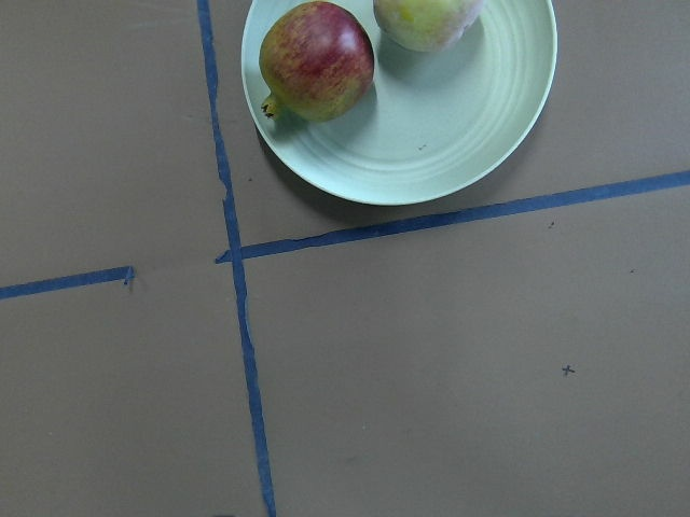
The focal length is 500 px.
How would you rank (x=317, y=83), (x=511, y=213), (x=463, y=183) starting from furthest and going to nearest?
(x=511, y=213), (x=463, y=183), (x=317, y=83)

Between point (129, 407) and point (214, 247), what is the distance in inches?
5.95

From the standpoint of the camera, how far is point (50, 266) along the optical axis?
42.7cm

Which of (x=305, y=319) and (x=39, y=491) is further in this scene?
(x=39, y=491)

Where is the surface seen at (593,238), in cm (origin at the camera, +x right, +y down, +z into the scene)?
(18.3, -1.4, 36.9)

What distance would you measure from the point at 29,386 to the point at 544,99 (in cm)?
47.2

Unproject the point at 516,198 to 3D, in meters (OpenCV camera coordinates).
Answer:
(0.129, -0.044, 0.377)

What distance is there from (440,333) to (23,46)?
0.438 meters

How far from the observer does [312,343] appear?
1.295 ft

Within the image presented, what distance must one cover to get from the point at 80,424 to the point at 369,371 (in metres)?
0.249

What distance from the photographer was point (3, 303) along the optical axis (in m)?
0.432

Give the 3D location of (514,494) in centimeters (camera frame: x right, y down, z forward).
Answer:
(12.5, 17.7, 37.0)

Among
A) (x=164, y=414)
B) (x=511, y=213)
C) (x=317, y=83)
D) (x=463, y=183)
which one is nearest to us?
(x=317, y=83)

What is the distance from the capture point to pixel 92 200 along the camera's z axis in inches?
16.71

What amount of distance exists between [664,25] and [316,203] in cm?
29.2

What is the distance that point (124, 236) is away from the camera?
41.9cm

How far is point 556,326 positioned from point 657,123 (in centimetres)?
16.7

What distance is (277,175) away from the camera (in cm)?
40.3

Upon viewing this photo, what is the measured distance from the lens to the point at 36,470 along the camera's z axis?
16.65 inches

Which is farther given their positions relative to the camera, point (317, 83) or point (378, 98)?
point (378, 98)

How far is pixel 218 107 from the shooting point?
0.412 metres

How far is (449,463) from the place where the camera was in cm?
37.7
